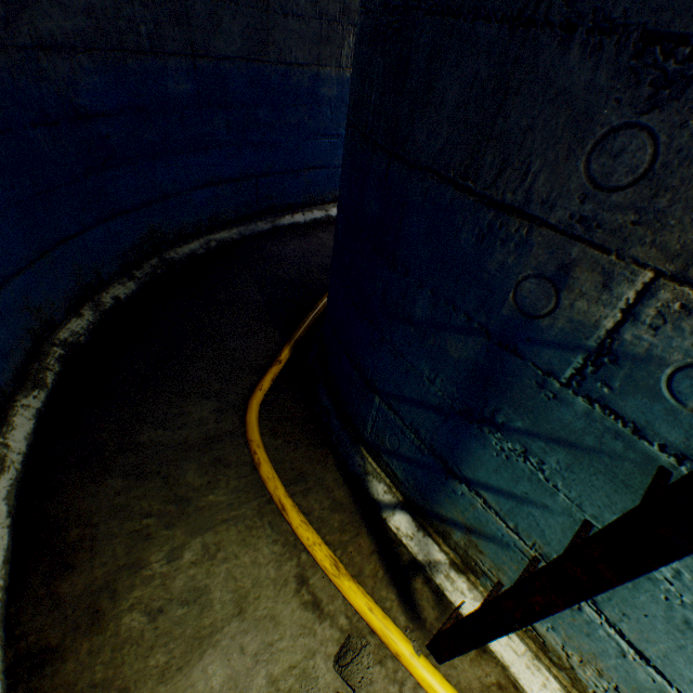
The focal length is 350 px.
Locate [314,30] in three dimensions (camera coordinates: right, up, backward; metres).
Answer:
(-0.30, 3.01, -3.30)

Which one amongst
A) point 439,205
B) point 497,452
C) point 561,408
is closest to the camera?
point 561,408

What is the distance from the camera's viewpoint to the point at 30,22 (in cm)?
186

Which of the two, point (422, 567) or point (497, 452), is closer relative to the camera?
point (497, 452)

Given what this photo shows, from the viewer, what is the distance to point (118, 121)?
2.47 meters

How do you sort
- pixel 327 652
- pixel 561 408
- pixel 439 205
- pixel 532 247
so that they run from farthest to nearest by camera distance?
1. pixel 327 652
2. pixel 439 205
3. pixel 561 408
4. pixel 532 247

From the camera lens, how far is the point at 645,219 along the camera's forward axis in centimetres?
68

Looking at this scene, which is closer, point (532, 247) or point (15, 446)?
point (532, 247)

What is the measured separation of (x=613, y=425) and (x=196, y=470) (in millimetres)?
1876

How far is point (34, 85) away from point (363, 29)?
1967 mm

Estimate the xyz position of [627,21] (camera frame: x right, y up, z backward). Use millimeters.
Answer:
(489, 567, -604)

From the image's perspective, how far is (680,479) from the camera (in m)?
0.56

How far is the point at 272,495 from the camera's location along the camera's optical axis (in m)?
1.81

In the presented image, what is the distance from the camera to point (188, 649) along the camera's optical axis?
137 cm

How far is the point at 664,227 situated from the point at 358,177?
1.03m

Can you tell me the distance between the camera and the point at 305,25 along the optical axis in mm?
3230

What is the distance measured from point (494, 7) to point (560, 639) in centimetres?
193

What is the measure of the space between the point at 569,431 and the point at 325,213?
4.25 m

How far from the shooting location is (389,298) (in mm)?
1369

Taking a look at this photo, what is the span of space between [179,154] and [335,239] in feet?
6.87

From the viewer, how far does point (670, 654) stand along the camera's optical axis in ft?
3.13

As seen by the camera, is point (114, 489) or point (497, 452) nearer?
point (497, 452)

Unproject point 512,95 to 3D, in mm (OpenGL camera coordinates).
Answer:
(375, 566, -783)
